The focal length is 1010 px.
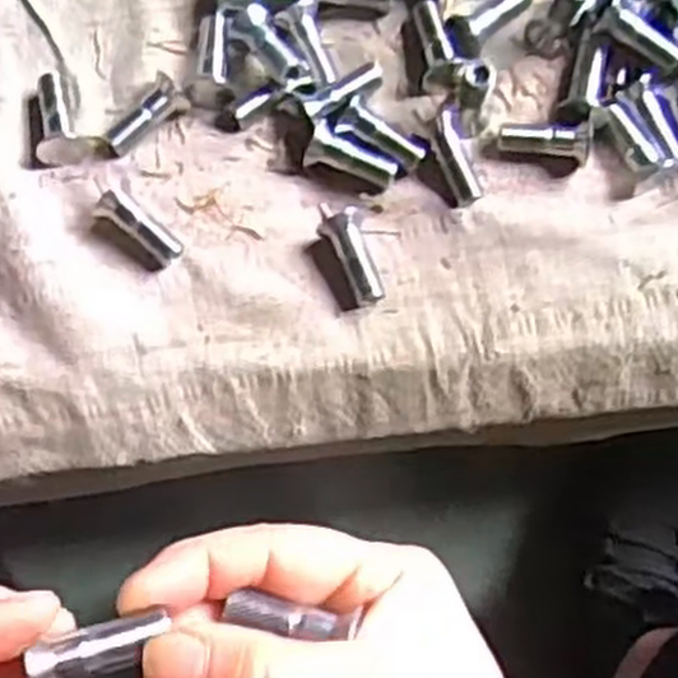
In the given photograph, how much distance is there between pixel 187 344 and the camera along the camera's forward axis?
0.379 metres

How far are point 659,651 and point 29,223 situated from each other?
1.242ft

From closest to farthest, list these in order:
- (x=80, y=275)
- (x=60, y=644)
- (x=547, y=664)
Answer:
1. (x=60, y=644)
2. (x=80, y=275)
3. (x=547, y=664)

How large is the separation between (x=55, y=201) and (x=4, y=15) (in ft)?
0.281

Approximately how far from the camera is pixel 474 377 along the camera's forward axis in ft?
1.290

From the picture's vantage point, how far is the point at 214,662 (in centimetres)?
22.8

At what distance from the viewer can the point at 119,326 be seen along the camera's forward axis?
14.84 inches

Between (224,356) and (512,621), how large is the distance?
15.01 inches

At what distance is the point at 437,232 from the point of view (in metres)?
0.395

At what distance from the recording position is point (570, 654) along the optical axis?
2.154 feet

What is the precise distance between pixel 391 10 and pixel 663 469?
37.9cm

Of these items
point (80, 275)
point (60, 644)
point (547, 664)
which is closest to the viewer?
point (60, 644)

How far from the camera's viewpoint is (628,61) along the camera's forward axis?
0.414 metres

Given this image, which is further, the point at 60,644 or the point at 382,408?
the point at 382,408

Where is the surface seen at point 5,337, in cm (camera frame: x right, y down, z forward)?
(-12.6, -0.1, 37.8)

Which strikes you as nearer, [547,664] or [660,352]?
[660,352]

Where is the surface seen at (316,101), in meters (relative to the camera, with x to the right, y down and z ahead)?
(-0.009, -0.094, 0.398)

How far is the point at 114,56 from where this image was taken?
0.409 m

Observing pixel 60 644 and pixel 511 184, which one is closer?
pixel 60 644

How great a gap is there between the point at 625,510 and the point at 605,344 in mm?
302

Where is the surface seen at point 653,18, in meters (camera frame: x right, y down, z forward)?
(0.125, -0.128, 0.408)

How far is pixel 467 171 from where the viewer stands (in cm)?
39.4

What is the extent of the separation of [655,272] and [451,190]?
8.4cm
